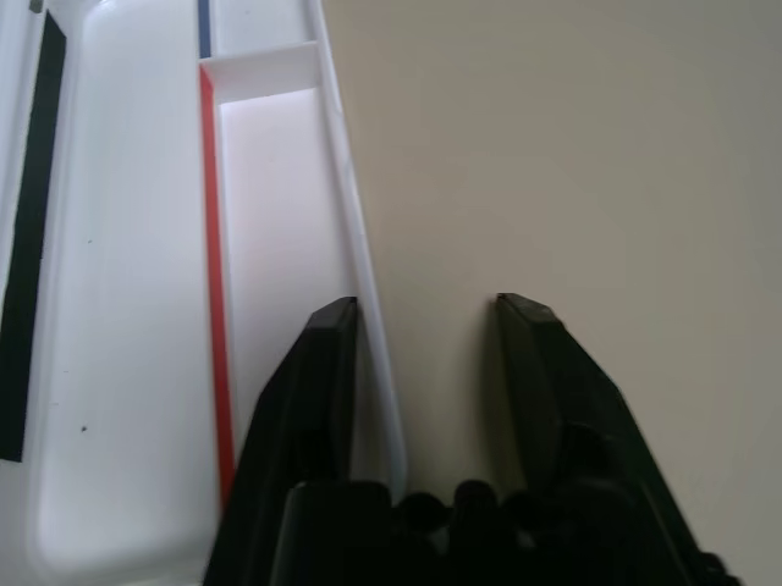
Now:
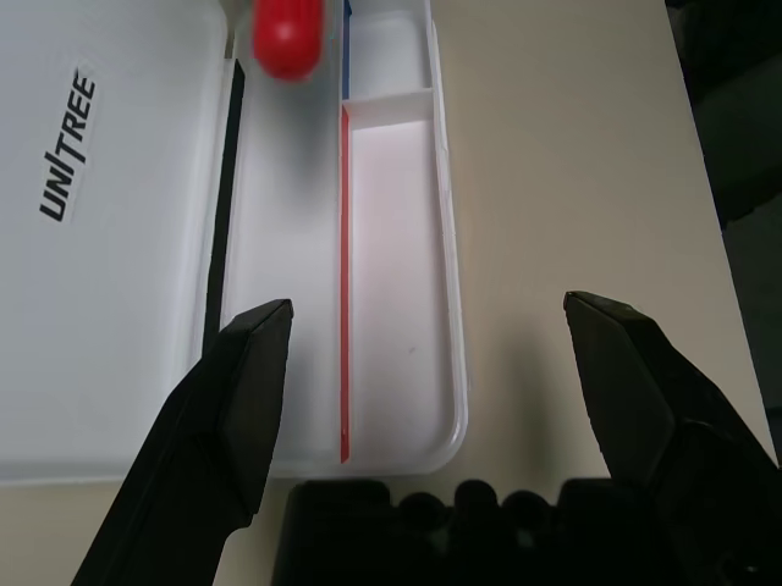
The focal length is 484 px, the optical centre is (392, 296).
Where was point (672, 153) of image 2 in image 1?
out of view
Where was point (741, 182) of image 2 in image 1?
out of view
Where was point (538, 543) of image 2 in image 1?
on the gripper
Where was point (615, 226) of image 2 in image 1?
out of view
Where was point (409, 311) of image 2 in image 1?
hidden
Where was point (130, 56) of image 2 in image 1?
out of view
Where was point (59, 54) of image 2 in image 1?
out of view
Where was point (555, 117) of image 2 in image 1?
out of view
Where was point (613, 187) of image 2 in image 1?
out of view
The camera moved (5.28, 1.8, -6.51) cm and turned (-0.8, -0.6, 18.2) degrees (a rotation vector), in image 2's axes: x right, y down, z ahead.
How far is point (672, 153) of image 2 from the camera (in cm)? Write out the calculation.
In image 1: out of view, so can't triangulate
Estimated depth ≈ 18.8 cm
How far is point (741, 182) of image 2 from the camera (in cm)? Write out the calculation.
In image 1: out of view, so can't triangulate
Estimated depth ≈ 34.0 cm
